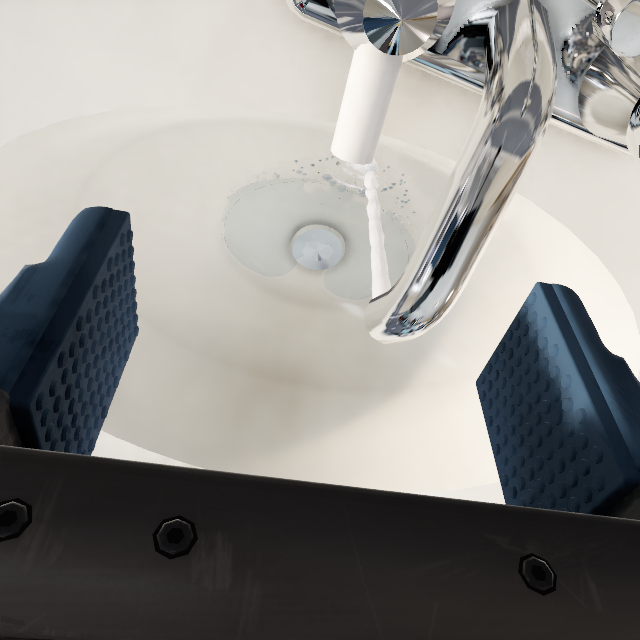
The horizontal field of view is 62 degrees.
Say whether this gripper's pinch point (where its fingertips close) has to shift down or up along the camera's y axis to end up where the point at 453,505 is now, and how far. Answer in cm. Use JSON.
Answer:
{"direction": "down", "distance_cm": 2.7}

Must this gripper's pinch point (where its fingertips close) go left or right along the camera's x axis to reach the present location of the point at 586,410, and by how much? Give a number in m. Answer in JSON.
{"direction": "right", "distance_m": 0.048}

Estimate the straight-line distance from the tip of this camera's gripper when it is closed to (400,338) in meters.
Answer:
0.082

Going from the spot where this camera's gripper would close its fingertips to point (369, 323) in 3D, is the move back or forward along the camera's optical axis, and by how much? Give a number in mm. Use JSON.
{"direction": "forward", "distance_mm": 87}

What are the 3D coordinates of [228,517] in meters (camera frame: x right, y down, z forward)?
(-0.011, 0.023, 0.062)

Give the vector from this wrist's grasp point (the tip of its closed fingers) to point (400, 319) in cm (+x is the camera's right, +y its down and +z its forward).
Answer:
(2.8, 0.3, 6.5)

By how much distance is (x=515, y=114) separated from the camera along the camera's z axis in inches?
6.26

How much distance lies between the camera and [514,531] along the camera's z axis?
6.8cm

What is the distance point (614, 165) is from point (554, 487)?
7.40 inches

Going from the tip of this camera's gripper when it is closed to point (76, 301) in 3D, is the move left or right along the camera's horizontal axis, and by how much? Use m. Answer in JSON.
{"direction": "left", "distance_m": 0.044}

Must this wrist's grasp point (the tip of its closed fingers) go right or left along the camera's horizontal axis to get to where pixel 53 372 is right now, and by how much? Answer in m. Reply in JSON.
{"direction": "left", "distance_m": 0.043}

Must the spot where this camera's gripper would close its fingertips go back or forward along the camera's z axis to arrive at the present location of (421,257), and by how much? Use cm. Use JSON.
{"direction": "forward", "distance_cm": 5.2}

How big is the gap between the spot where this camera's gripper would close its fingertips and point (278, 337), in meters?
0.334

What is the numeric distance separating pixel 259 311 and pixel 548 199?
0.264 m

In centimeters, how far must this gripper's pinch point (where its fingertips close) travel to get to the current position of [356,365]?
34.5

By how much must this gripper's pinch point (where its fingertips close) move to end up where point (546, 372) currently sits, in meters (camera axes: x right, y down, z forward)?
(0.047, 0.014, -0.017)

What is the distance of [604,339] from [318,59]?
0.834 feet

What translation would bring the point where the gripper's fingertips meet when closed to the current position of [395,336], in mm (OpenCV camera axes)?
(28, 9, 77)

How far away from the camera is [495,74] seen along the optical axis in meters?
0.165

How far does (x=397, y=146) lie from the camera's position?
0.247 m
